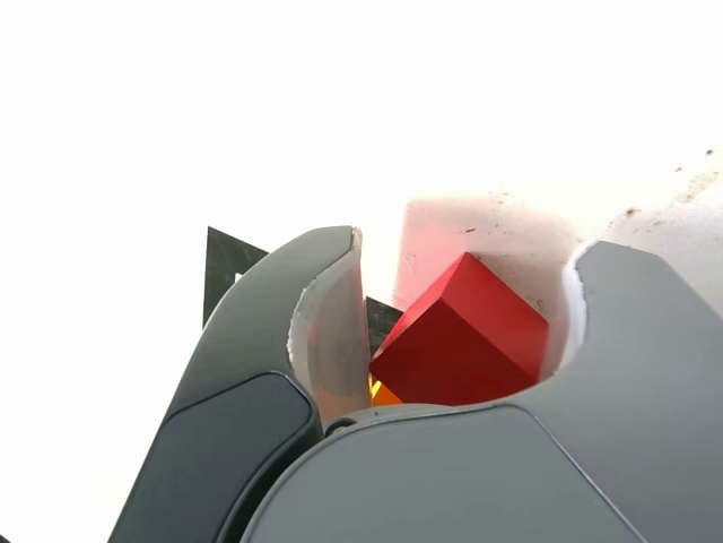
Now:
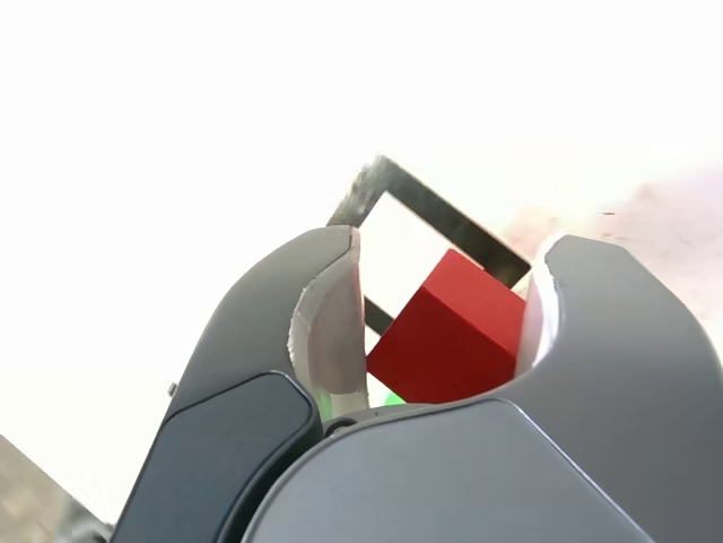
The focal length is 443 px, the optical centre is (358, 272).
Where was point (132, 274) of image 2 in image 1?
[80, 404]
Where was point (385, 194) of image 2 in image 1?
[238, 272]
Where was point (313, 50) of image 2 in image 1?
[119, 144]
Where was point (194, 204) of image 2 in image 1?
[96, 325]
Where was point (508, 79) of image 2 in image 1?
[294, 108]
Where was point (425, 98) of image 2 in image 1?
[229, 158]
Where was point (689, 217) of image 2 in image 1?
[570, 207]
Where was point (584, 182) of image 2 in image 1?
[425, 200]
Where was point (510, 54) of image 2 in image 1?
[283, 81]
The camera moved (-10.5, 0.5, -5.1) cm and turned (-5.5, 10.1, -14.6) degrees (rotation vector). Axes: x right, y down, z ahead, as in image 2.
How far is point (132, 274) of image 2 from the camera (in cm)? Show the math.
Same point in image 1: (80, 404)
Lens distortion: small
Corrected for the turn = (80, 404) rotated by (5.5, -10.1, 14.6) degrees = (-60, 281)
Disparity in x = -60 - 132 = -192 px
Pixels from centre = -60 - 358 = -418 px
Depth = (focal length · move right - pixels from centre · move ahead) / disparity = (443 · (-10.5) - (-418) · (-5.1)) / (-192) = (-4651.5 - 2131.8) / (-192) = -6783.3 / (-192) = 35.3 cm
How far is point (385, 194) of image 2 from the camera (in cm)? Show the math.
Same point in image 1: (238, 272)
Lens distortion: small
Corrected for the turn = (238, 272) rotated by (5.5, -10.1, 14.6) degrees = (158, 185)
Disparity in x = 158 - 385 = -227 px
Pixels from centre = 158 - 358 = -200 px
Depth = (focal length · move right - pixels from centre · move ahead) / disparity = (443 · (-10.5) - (-200) · (-5.1)) / (-227) = (-4651.5 - 1020) / (-227) = -5671.5 / (-227) = 25.0 cm
